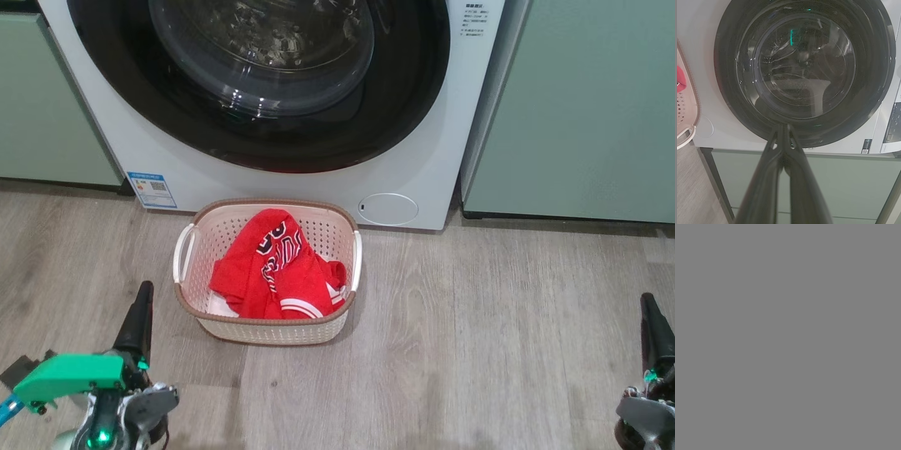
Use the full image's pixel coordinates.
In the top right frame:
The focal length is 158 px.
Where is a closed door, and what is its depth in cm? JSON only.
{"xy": [804, 69], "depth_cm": 49.2}
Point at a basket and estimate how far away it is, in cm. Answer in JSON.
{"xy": [677, 110], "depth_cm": 50.0}
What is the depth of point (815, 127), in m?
0.530
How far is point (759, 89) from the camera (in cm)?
52.4
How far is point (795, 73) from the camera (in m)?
0.502
